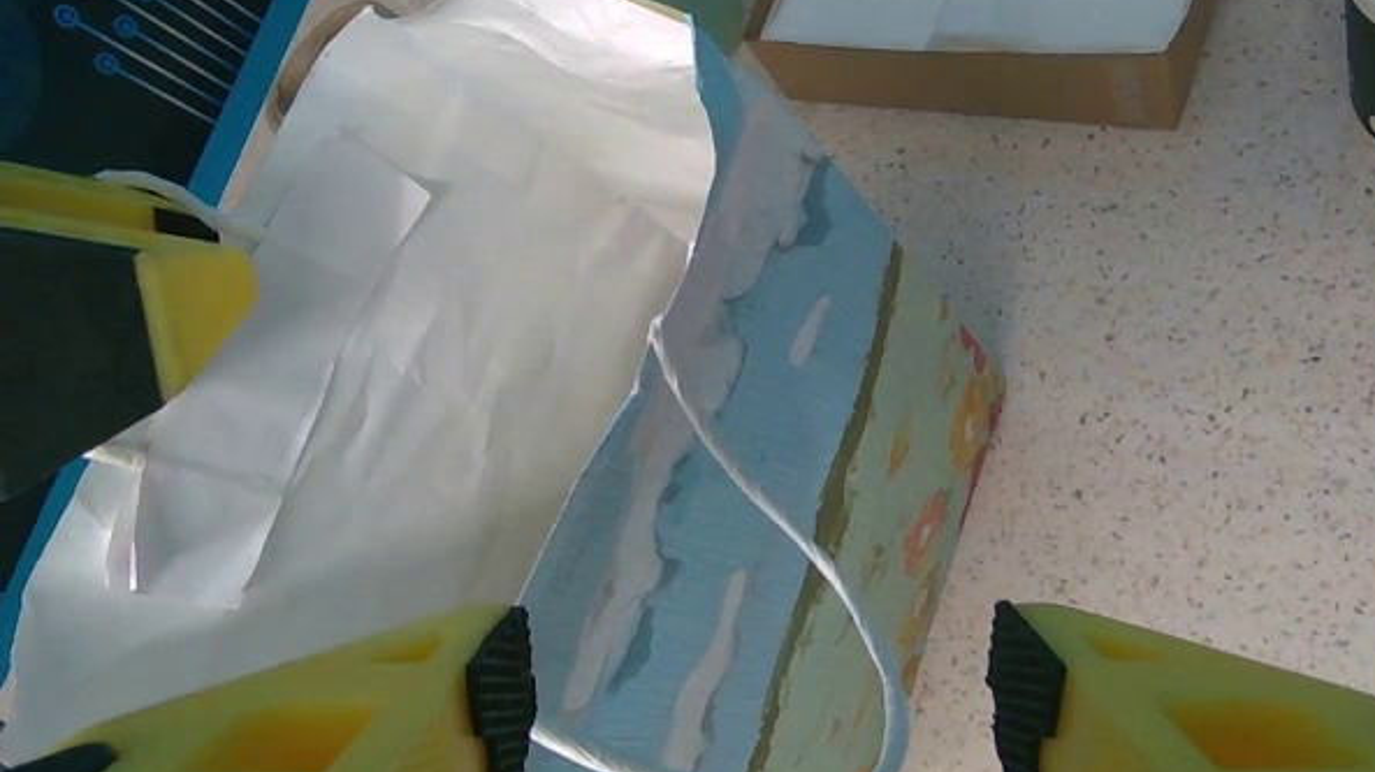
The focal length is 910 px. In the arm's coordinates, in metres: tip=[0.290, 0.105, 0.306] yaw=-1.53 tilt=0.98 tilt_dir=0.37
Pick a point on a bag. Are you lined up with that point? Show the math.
Bag: at (580, 256)
Spot straight below the gripper: (1112, 714)
Gap right in the picture ≈ -0.139 m
Gap up in the picture ≈ 0.152 m
Picture right, in the arm's axes = (cos(yaw), sin(yaw)) = (cos(-1.53), sin(-1.53)) = (0.041, -0.999)
Picture up, in the arm's axes = (-sin(yaw), cos(yaw)) = (0.999, 0.041)
Move = gap right · picture right + gap up · picture up = -0.139 · (0.041, -0.999) + 0.152 · (0.999, 0.041) = (0.146, 0.145) m
Goal = tip + move = (0.290, 0.105) + (0.146, 0.145) = (0.436, 0.250) m
Distance to move = √(0.146² + 0.145²) = 0.206 m
Lined up (within 0.02 m)? 0.206 ≥ 0.02, so no
